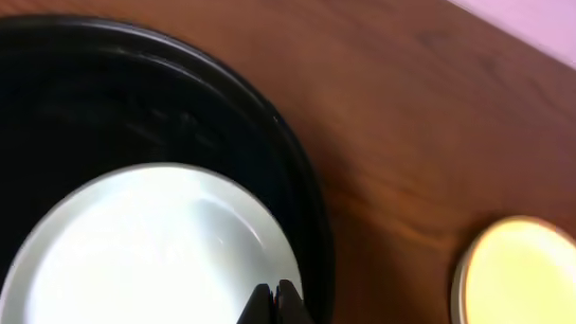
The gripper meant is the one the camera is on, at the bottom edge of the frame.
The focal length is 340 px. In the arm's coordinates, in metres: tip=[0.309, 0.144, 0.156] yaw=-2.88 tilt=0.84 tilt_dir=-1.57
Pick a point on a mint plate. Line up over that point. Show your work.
Mint plate: pixel (142, 271)
Spot straight below the gripper: (200, 315)
Error right in the picture ≈ -0.042 m
Error up in the picture ≈ 0.028 m
Picture right, in the arm's axes = (cos(yaw), sin(yaw)) = (cos(-2.88), sin(-2.88)) = (-0.966, -0.259)
Picture up, in the arm's axes = (-sin(yaw), cos(yaw)) = (0.259, -0.966)
Move = error right · picture right + error up · picture up = -0.042 · (-0.966, -0.259) + 0.028 · (0.259, -0.966) = (0.048, -0.016) m
Goal = tip + move = (0.309, 0.144) + (0.048, -0.016) = (0.357, 0.128) m
Distance to move = √(0.048² + (-0.016)²) = 0.051 m
Lined up before the move (within 0.02 m)? 0.051 ≥ 0.02, so no
